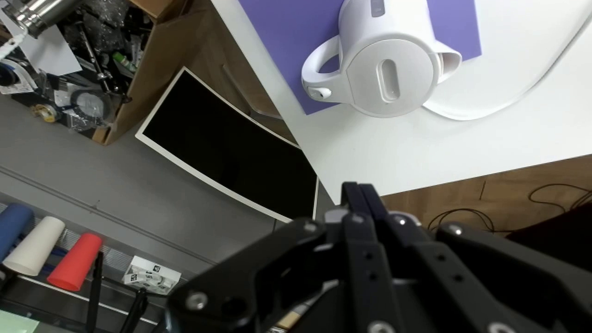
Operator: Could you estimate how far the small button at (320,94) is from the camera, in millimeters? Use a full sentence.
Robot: The small button at (320,94) is at a depth of 443 mm.
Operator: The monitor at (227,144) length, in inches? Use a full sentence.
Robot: Measured along its longest side, the monitor at (227,144) is about 28.3 in.
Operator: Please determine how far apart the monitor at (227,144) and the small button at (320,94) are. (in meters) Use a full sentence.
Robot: The vector from the monitor at (227,144) to the small button at (320,94) has a length of 0.912 m.
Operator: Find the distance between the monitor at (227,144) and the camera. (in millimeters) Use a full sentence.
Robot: Looking through the camera, the monitor at (227,144) is about 1305 mm away.
